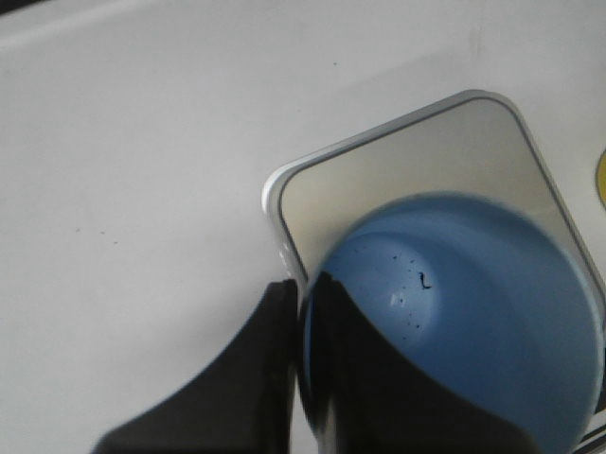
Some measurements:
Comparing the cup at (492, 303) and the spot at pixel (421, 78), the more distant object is the spot at pixel (421, 78).
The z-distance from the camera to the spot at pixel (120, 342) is 9.8 inches.
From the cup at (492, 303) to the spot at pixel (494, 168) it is 3.7 inches.
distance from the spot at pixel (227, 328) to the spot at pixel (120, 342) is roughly 2.2 inches
